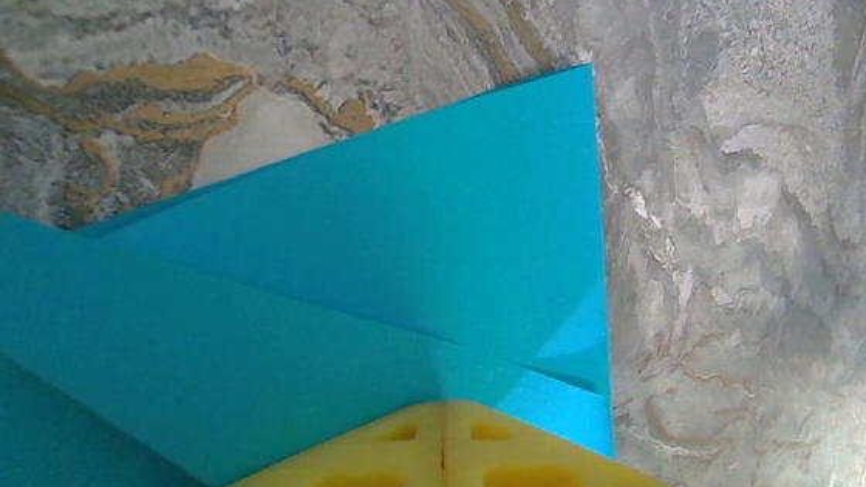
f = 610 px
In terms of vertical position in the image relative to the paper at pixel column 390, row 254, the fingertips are further down.
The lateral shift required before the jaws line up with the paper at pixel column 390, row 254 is 6 millimeters to the left.
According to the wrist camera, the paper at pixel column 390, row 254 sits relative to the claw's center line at 31 millimeters up.
